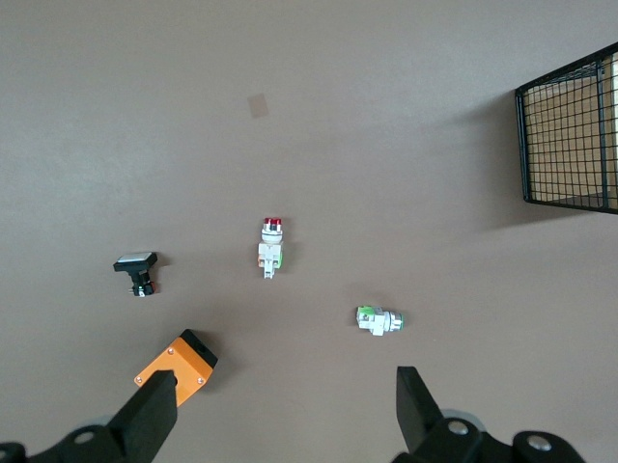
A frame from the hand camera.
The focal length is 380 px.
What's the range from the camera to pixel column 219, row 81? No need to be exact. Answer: 0.50m
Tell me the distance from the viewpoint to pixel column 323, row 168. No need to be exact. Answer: 0.52m
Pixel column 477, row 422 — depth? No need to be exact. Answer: 0.59m
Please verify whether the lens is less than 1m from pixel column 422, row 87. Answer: yes
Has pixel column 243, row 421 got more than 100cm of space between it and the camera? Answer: no
